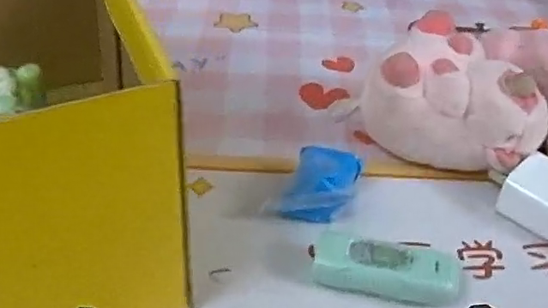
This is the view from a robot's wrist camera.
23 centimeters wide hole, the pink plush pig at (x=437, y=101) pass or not Yes
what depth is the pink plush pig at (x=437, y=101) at 34 centimeters
